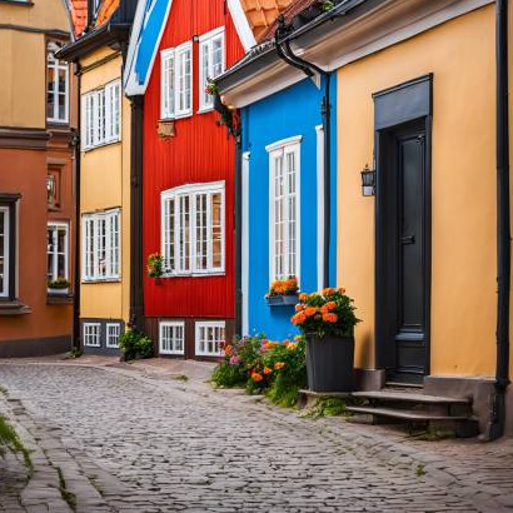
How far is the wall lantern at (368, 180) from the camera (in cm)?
1481.2
